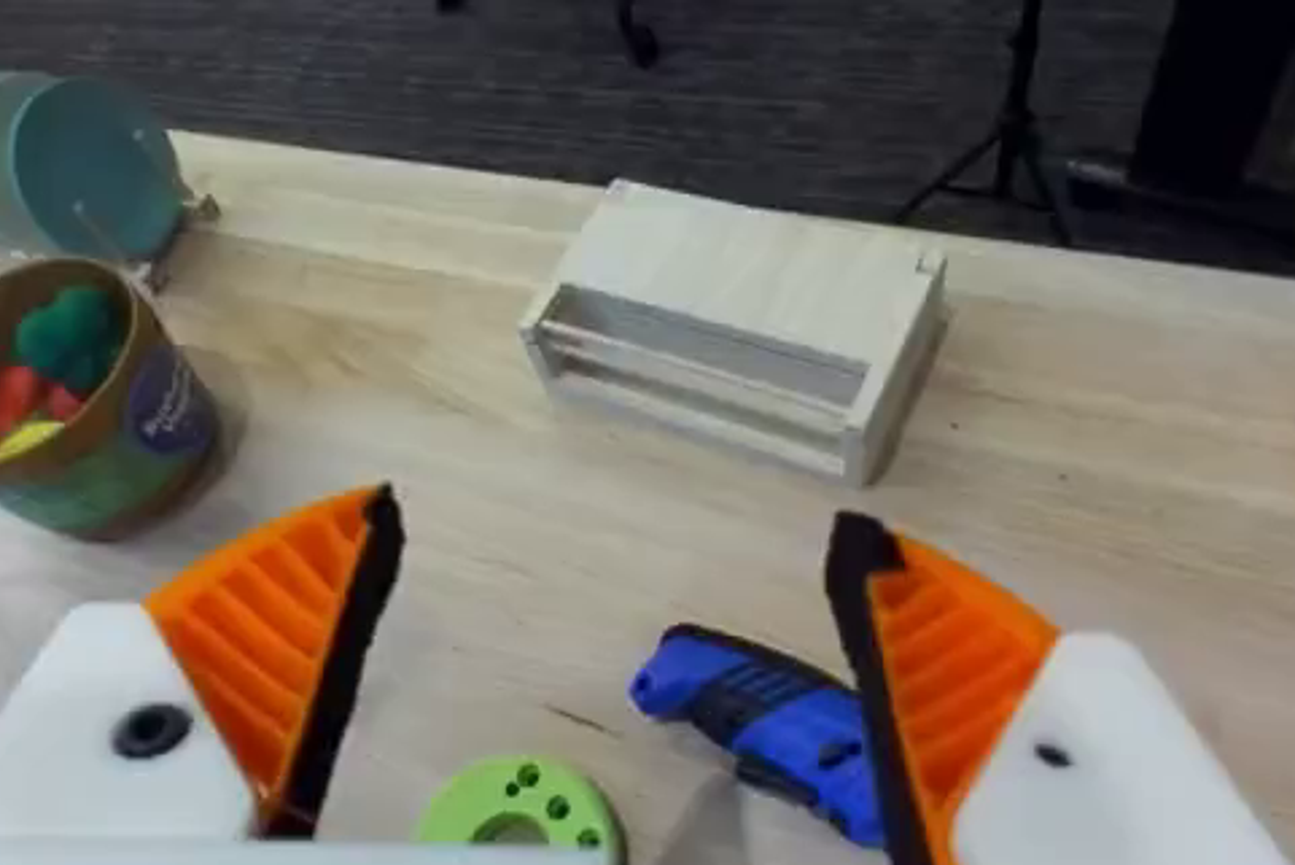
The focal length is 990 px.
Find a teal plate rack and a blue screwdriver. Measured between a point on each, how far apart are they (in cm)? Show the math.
Teal plate rack: pixel (41, 163), depth ~ 59.6 cm
Blue screwdriver: pixel (757, 726), depth ~ 38.8 cm
Offset across the image ~ 49.1 cm
Depth offset = 59.6 - 38.8 = 20.8 cm
Distance = sqrt(offset across the image**2 + depth offset**2) = sqrt(49.1**2 + 20.8**2) = 53.3 cm
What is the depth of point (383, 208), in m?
0.65
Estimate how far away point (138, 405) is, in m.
0.50
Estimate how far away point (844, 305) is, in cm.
46.2
